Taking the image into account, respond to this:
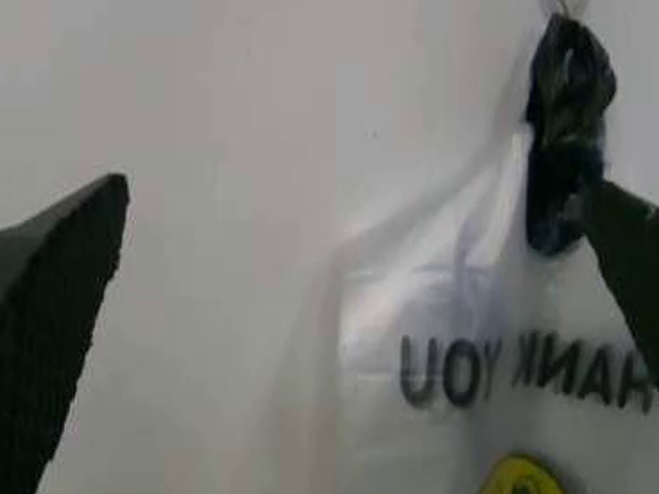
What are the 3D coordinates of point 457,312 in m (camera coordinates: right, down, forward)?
(0.080, 0.030, 0.369)

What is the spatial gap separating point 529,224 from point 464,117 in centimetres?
6.8

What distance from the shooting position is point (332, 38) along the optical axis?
36.0 centimetres

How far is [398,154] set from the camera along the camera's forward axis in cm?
38.7

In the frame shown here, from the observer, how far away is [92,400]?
360mm

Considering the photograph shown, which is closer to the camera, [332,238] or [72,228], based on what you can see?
[72,228]

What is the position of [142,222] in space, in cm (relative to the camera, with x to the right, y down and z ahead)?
(-11.3, -1.1, 34.9)

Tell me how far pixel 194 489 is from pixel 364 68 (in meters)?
0.235

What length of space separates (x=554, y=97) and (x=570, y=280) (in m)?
0.101

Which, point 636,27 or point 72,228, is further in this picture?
point 636,27

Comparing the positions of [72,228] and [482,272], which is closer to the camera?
[72,228]

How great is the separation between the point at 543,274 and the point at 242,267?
0.208 meters

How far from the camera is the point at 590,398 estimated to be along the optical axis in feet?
1.409

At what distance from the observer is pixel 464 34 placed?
0.385 m

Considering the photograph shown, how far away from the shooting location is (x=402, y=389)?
35.8cm

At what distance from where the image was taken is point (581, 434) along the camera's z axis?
43.4 centimetres

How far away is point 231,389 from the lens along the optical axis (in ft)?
1.262

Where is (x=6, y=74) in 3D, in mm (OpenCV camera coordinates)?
(-181, -72, 313)

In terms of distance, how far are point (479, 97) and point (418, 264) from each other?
0.101m

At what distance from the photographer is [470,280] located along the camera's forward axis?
0.373 meters

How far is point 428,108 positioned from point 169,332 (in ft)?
0.659
